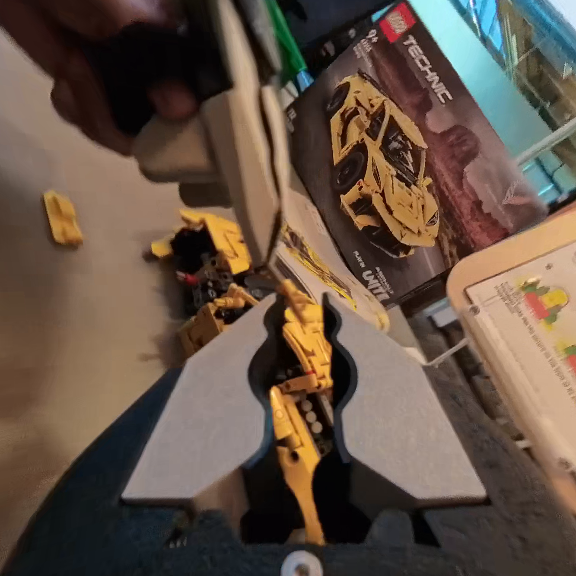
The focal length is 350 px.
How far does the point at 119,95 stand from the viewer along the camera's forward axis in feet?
0.532

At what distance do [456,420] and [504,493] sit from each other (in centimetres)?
1.8

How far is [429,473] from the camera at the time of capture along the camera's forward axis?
6.1 cm

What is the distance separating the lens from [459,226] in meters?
0.493

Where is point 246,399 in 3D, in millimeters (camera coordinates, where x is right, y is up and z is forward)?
(-10, -28, 81)

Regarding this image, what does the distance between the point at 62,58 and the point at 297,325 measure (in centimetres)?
18.1

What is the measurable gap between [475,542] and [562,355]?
0.442 metres

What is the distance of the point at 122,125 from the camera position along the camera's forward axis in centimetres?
16.8

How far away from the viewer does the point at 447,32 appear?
449.5 centimetres

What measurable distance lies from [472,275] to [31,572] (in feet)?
1.622

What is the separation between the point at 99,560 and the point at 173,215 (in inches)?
11.28

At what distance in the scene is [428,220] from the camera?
1.688 ft

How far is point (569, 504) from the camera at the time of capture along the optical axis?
32.4 cm

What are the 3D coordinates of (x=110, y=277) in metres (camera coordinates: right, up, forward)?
(-0.110, 0.003, 0.228)

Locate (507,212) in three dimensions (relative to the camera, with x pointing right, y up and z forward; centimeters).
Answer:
(29.5, 9.4, 46.4)

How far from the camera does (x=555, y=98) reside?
3968mm

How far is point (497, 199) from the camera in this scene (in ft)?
1.546
